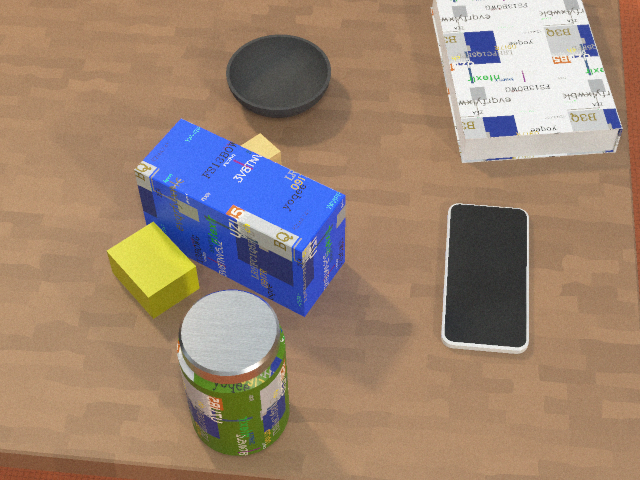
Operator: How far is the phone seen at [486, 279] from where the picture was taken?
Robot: Around 92.5 cm
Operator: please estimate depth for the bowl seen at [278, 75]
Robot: Around 107.0 cm
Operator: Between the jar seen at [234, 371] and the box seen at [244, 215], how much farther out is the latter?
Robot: Around 11.5 cm
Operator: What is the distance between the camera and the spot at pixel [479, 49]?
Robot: Around 104.8 cm
